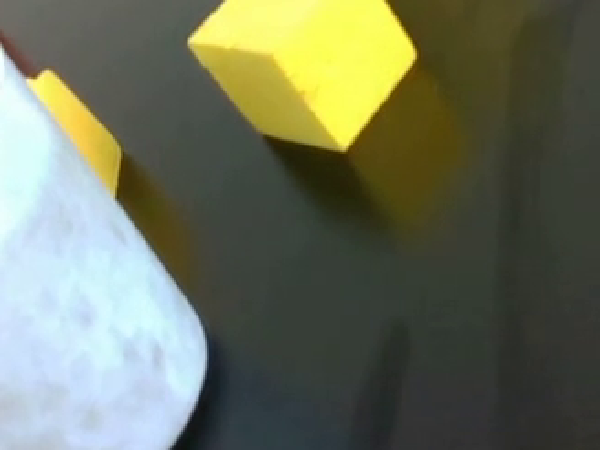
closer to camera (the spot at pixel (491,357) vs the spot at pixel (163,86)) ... The spot at pixel (491,357).
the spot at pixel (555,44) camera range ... 9.0 inches.
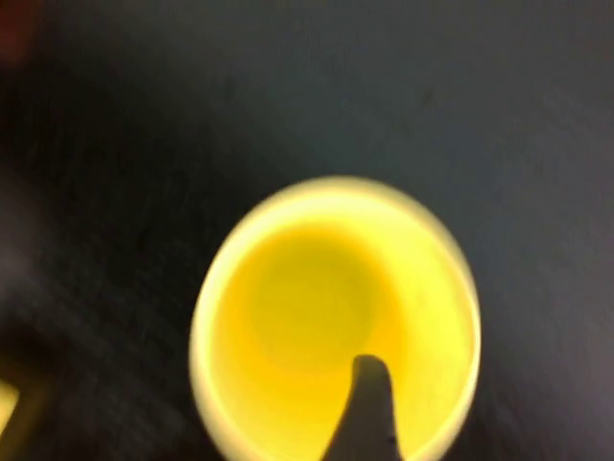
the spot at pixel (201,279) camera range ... 9.2 inches.
